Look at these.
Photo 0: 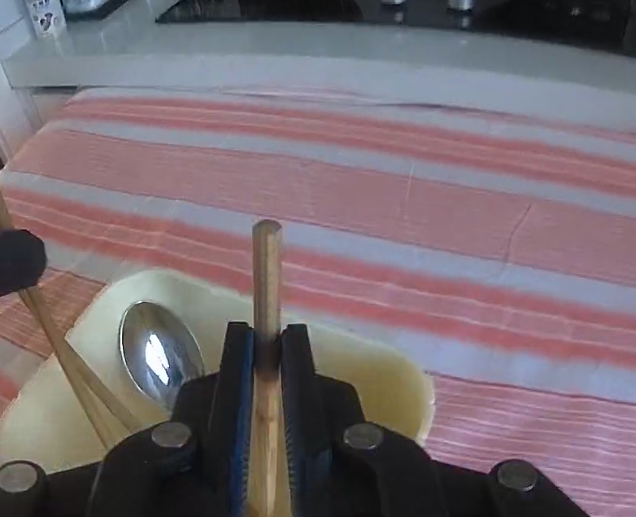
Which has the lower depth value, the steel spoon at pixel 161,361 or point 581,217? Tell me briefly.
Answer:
Should be the steel spoon at pixel 161,361.
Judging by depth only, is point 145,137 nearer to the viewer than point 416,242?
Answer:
no
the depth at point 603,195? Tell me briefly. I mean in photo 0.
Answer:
That's 41.4 centimetres.
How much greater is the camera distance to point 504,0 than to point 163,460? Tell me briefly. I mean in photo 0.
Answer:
Around 51.6 centimetres deeper.
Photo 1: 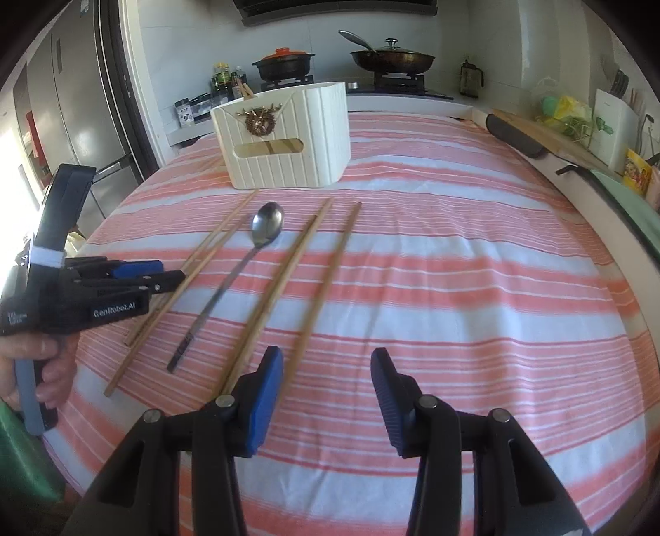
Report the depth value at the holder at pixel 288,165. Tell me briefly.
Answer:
Estimated at 27.9 centimetres.
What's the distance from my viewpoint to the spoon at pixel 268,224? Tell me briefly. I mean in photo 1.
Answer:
The depth is 22.6 centimetres.
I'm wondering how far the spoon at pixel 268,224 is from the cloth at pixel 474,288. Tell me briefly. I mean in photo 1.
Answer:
approx 18.6 centimetres
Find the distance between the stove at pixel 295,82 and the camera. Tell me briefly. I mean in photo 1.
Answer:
Around 75.3 centimetres.
